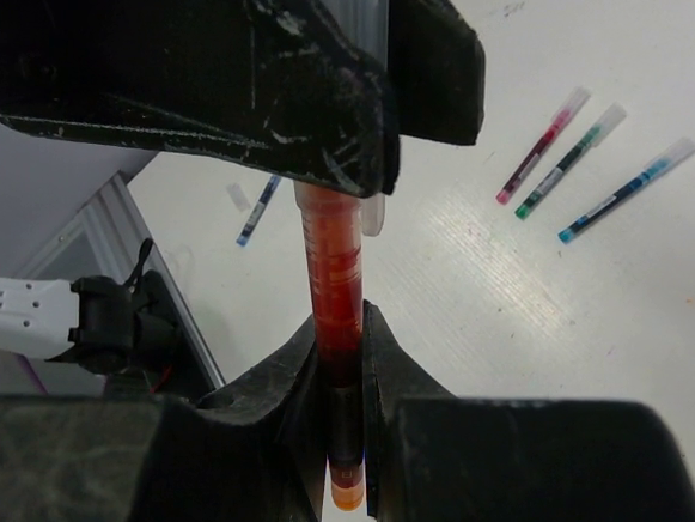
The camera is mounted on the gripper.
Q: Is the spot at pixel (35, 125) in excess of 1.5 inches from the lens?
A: yep
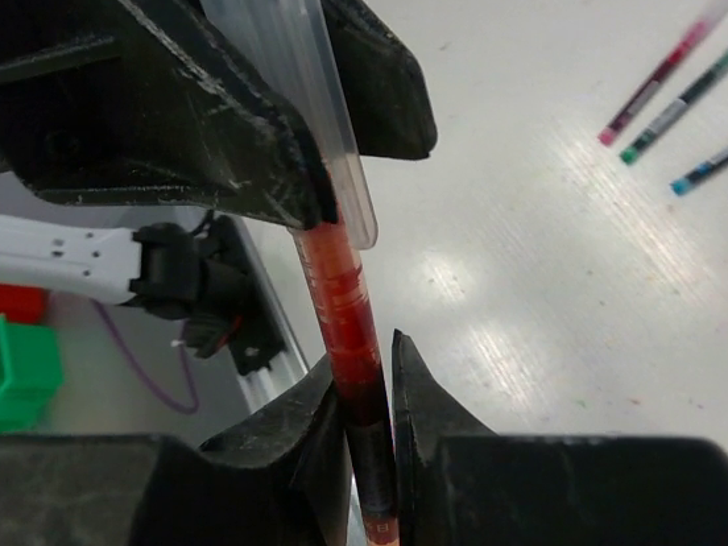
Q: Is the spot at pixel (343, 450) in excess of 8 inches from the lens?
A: nope
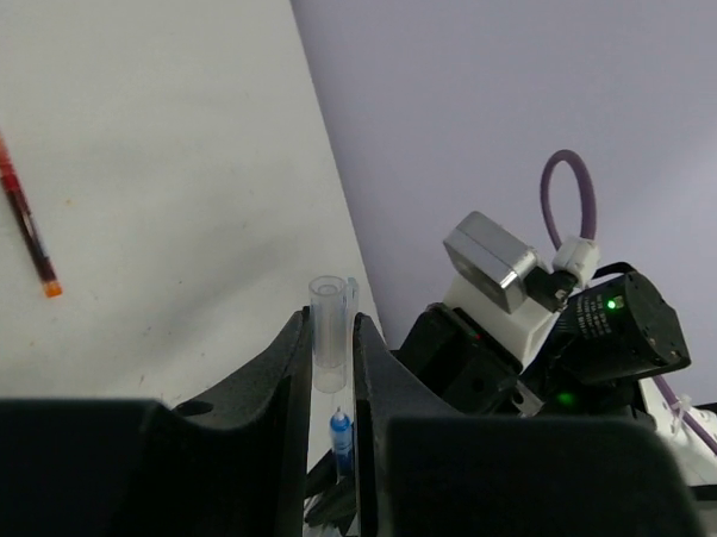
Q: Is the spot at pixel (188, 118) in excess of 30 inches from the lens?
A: nope
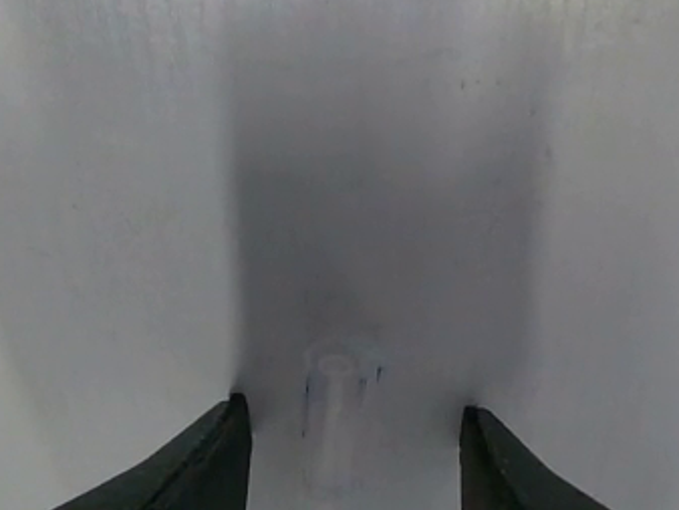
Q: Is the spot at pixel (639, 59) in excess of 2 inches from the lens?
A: yep
